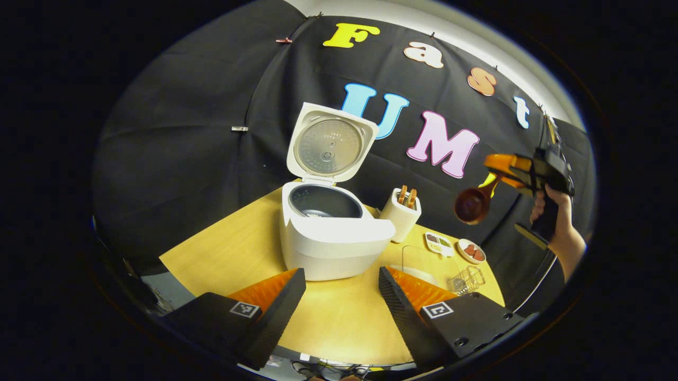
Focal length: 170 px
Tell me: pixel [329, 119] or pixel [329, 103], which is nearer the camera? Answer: Pixel [329, 119], by the look of it.
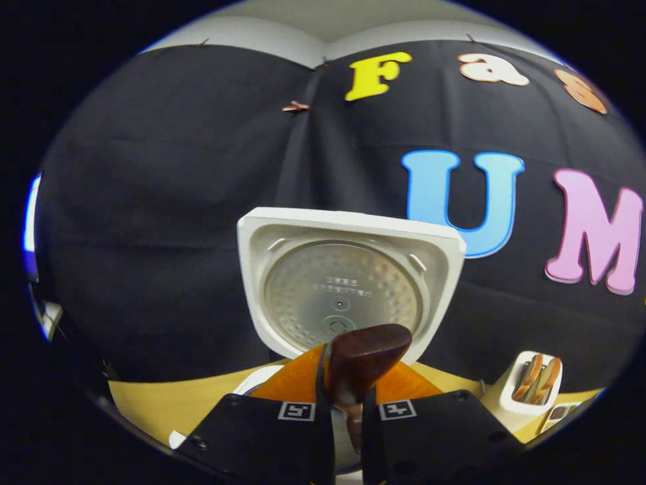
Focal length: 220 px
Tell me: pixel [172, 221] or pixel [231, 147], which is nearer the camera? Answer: Pixel [172, 221], by the look of it.
